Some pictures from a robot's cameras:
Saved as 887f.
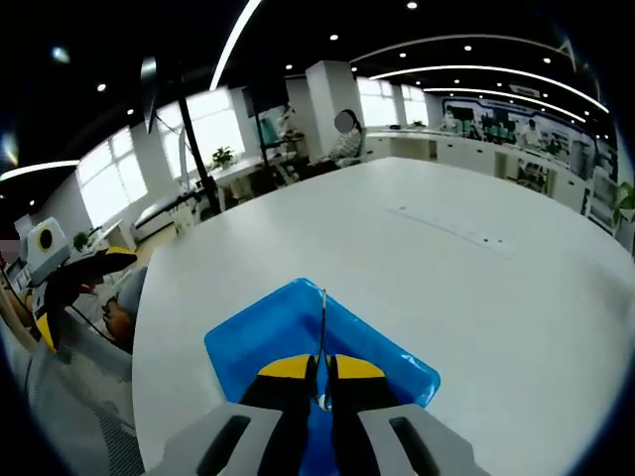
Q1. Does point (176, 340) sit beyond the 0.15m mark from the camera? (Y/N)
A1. Y

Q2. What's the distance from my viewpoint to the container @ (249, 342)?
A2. About 0.19m from the camera.

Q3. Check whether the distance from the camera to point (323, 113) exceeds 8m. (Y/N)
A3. N

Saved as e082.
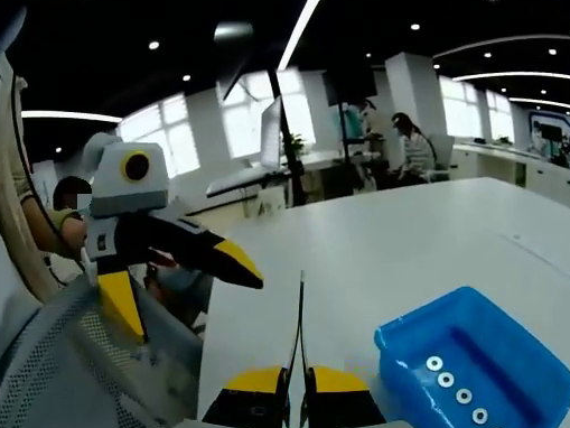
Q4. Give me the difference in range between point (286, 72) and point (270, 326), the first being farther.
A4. That's about 3.59m.

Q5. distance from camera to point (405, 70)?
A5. I'd estimate 2.92m.

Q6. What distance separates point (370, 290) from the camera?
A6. Depth: 0.29m.

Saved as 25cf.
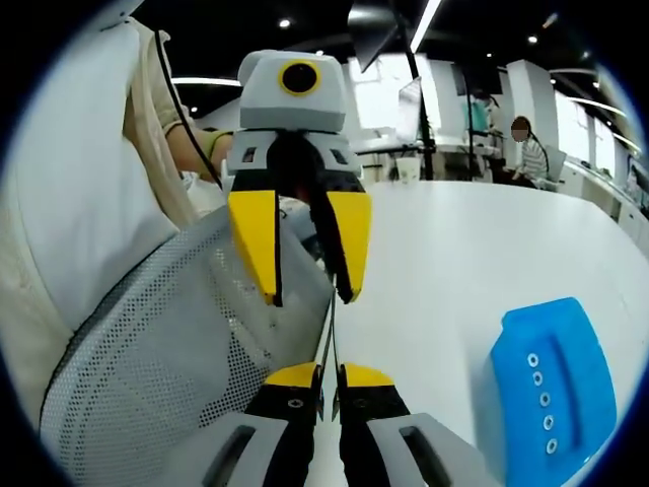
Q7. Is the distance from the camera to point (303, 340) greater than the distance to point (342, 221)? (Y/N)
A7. Y

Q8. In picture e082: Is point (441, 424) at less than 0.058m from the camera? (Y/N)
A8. N

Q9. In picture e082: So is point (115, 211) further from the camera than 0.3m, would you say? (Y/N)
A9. N

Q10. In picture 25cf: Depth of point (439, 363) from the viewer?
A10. That's 0.16m.

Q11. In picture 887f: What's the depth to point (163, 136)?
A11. Approximately 2.62m.

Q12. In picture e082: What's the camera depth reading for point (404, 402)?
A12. I'd say 0.12m.

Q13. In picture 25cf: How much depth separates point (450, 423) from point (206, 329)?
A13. Around 0.05m deeper.

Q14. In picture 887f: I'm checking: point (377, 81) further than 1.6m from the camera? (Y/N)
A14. Y

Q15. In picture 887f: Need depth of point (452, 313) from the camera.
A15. Maybe 0.20m.

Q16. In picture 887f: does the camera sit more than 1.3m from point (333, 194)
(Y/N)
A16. N

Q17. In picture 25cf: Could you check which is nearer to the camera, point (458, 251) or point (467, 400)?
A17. Point (467, 400) sits closer.

